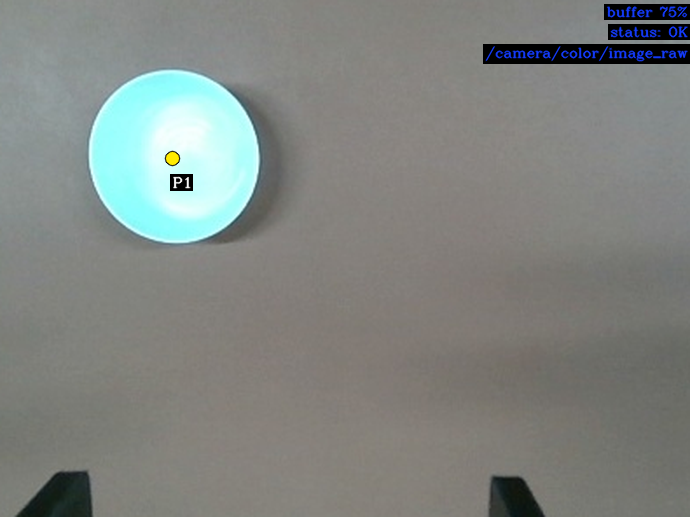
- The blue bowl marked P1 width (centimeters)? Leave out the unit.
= 12.2
